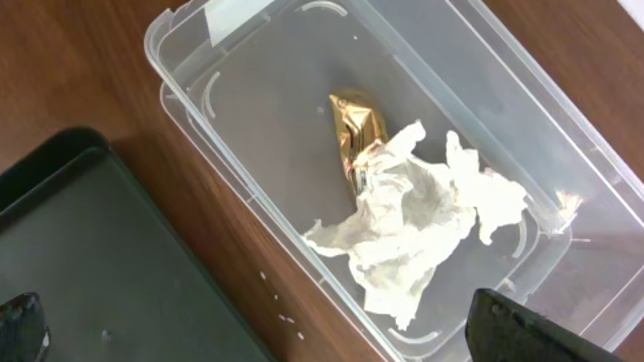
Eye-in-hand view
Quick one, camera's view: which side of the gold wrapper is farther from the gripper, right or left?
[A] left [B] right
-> B
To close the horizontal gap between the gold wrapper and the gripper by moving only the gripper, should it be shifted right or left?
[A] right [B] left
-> A
